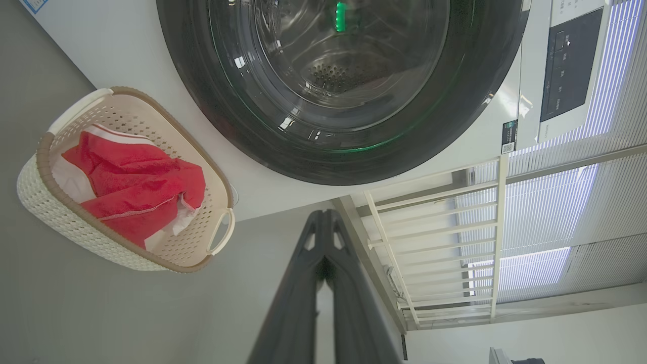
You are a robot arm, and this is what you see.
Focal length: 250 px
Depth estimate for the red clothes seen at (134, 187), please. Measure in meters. Somewhere near 0.317 m.
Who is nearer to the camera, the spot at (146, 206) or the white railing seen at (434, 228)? That's the spot at (146, 206).
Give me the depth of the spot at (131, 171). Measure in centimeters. Roughly 33.2 cm.
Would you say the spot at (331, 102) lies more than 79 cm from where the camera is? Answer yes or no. No.
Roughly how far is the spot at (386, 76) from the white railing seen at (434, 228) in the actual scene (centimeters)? Straight line: 167.3 cm.
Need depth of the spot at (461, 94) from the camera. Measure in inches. About 13.4 in from the camera.
